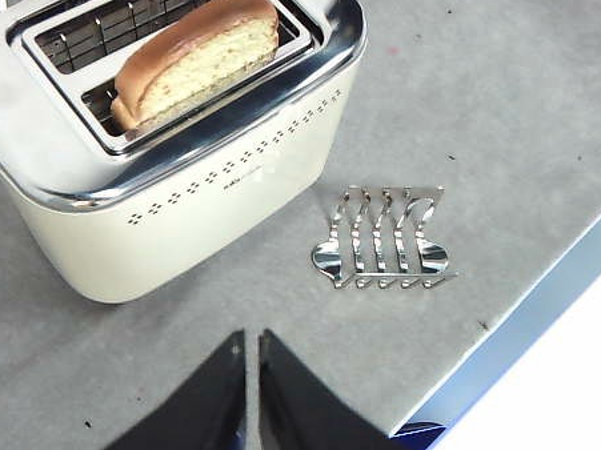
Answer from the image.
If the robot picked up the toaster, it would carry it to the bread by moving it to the right in the frame.
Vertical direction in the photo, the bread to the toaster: down.
